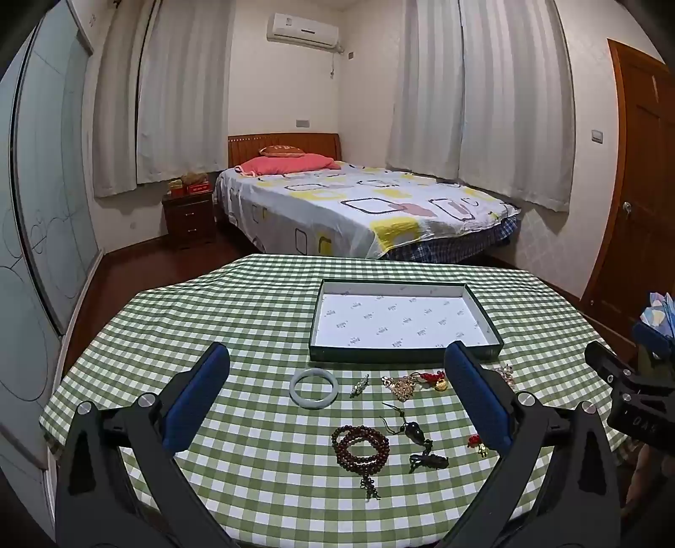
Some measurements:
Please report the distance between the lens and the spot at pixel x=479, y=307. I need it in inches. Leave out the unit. 18.6
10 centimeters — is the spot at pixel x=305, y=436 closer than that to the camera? No.
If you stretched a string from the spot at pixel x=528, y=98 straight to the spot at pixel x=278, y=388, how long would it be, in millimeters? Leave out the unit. 2083
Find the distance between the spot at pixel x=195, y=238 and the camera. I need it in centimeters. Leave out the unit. 206.1
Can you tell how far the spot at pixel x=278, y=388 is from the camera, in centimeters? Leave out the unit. 34.3
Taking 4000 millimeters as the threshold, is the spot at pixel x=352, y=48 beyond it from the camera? No.
